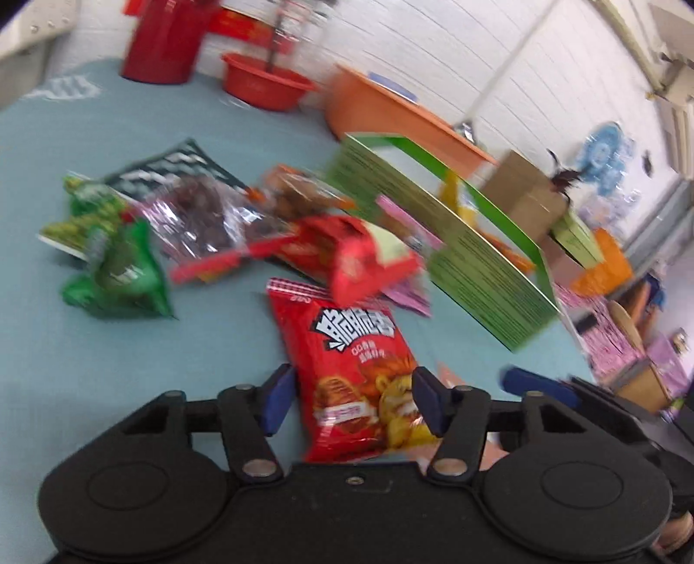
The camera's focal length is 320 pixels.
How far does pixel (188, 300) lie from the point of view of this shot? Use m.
0.160 meters
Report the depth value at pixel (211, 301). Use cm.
16.9 centimeters
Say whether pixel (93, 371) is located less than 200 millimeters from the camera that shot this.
yes
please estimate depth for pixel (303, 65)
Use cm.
51.0 centimeters
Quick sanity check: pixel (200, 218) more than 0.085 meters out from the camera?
yes
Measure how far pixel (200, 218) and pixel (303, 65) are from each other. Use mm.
543 millimeters
